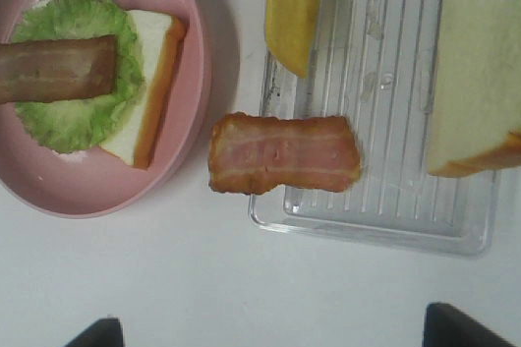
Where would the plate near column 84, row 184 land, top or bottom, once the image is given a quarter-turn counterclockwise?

bottom

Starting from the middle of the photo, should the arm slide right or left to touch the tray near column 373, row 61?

right

